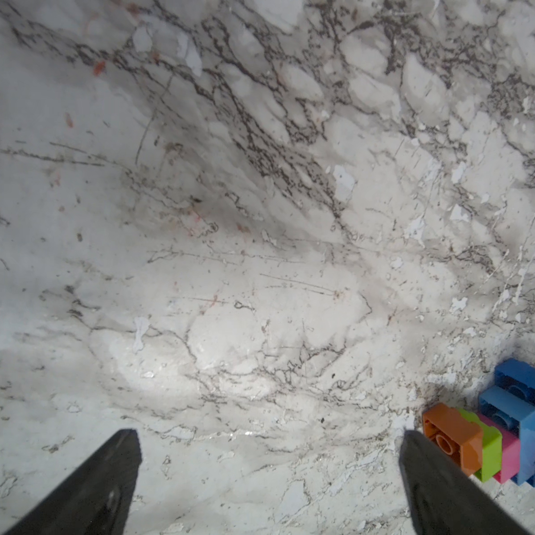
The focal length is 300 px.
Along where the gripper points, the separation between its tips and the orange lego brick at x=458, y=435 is 6.9 centimeters.
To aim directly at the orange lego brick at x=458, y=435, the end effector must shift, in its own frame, down.
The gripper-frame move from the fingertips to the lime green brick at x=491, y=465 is 15.2 centimeters right, 11.2 centimeters down and 6.3 centimeters forward.
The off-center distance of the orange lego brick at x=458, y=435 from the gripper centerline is 12.8 centimeters right.
